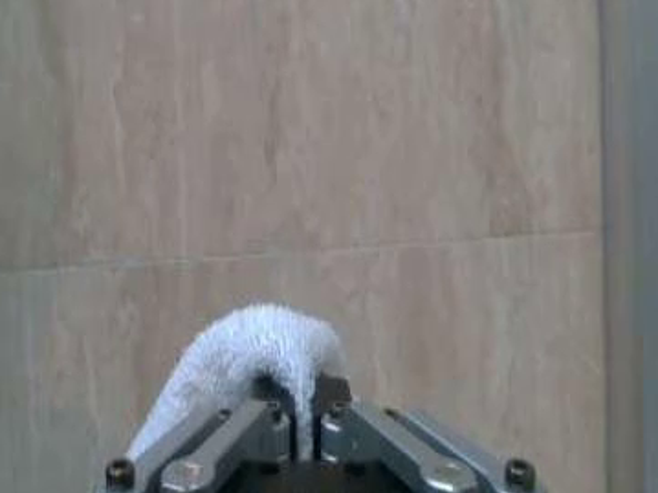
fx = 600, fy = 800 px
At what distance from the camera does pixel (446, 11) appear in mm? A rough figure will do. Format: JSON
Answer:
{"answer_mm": 414}
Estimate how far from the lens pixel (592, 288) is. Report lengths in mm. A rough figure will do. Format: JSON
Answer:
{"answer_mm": 431}
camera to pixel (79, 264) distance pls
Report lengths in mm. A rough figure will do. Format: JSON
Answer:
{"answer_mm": 417}
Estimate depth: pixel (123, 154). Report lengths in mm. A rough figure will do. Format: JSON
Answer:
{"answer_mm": 413}
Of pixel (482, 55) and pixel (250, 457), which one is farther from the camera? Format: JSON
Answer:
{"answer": "pixel (482, 55)"}
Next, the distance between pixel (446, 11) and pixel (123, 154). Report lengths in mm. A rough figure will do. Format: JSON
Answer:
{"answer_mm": 240}
